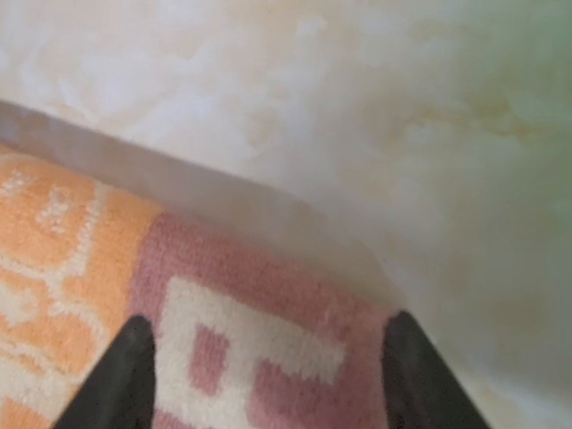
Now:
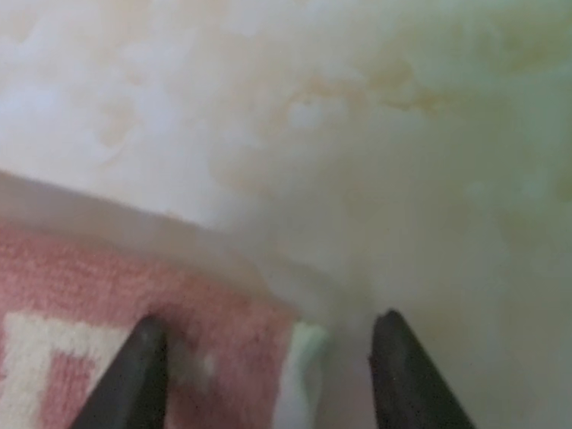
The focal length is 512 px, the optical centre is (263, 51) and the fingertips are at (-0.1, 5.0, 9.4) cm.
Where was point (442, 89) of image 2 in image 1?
[535, 122]
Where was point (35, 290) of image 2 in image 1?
[200, 258]
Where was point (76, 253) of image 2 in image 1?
[229, 240]
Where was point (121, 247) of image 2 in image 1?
[260, 236]
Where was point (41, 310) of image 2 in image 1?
[200, 277]
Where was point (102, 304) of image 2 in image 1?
[247, 284]
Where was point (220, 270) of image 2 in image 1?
[342, 253]
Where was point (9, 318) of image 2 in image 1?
[172, 282]
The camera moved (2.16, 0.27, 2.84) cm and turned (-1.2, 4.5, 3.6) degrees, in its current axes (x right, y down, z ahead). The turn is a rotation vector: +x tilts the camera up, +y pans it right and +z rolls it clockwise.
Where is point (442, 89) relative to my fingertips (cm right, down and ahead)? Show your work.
In image 1: (535, 122)
Lens distortion: small
Without the rotation = (535, 122) rotated by (1.2, -4.5, -3.6) degrees = (488, 93)
Parallax in x = 488 − 442 = 46 px
Pixels from centre = 488 − 263 = 225 px
Depth = (focal length × move right − pixels from centre × move ahead) ÷ parallax = (512 × 2.16 − 225 × 2.84) ÷ 46 = (1105.92 − 639) ÷ 46 = 466.92 ÷ 46 = 10.2 cm
Right of the camera = (x − centre x) × depth ÷ focal length = (442 − 263) × 10.2 ÷ 512 = 3.6 cm
Down from the camera = (y − centre y) × depth ÷ focal length = (89 − 51) × 10.2 ÷ 512 = 0.8 cm
Offset = (right, down, depth) − fingertips = (3.6, 0.8, 10.2) − (-0.1, 5.0, 9.4) = (3.7, -4.2, 0.8) cm
Would closing now pinch that exact spot? no
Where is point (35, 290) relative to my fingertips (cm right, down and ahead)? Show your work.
In image 1: (200, 258)
Lens distortion: small
Without the rotation = (200, 258) rotated by (1.2, -4.5, -3.6) degrees = (172, 253)
Parallax in x = 172 − 35 = 137 px
Pixels from centre = 172 − 263 = -91 px
Depth = (focal length × move right − pixels from centre × move ahead) ÷ parallax = (512 × 2.16 − (-91) × 2.84) ÷ 137 = (1105.92 − (-258.44)) ÷ 137 = 1364.36 ÷ 137 = 10.0 cm
Right of the camera ≈ -4.5 cm
Down from the camera ≈ 4.4 cm
Offset = (right, down, depth) − fingertips = (-4.5, 4.4, 10.0) − (-0.1, 5.0, 9.4) = (-4.4, -0.6, 0.6) cm
Would closing now pinch that exact spot? maybe
